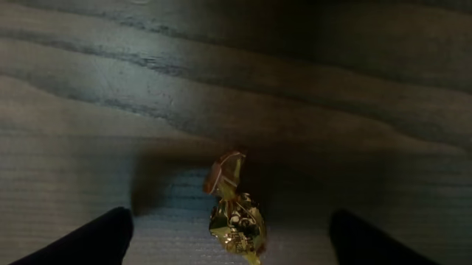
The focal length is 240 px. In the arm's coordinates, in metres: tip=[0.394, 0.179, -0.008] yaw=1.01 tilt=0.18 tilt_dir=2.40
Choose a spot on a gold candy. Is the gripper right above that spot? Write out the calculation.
Gold candy: pixel (236, 217)
Where the gripper would land: (235, 202)
Gap right in the picture ≈ 0.000 m
Gap up in the picture ≈ 0.005 m, ignoring height (the point only appears below the landing spot because of the viewpoint)
Picture right, in the arm's axes = (cos(yaw), sin(yaw)) = (cos(1.01), sin(1.01)) = (0.532, 0.847)
Picture up, in the arm's axes = (-sin(yaw), cos(yaw)) = (-0.847, 0.532)
Move = gap right * picture right + gap up * picture up = 0.000 * (0.532, 0.847) + 0.005 * (-0.847, 0.532) = (-0.004, 0.003) m
Goal = tip + move = (0.394, 0.179) + (-0.004, 0.003) = (0.390, 0.182) m
Distance to move = sqrt((-0.004)^2 + 0.003^2) = 0.005 m
Lined up (within 0.02 m)? 0.005 < 0.02, so yes
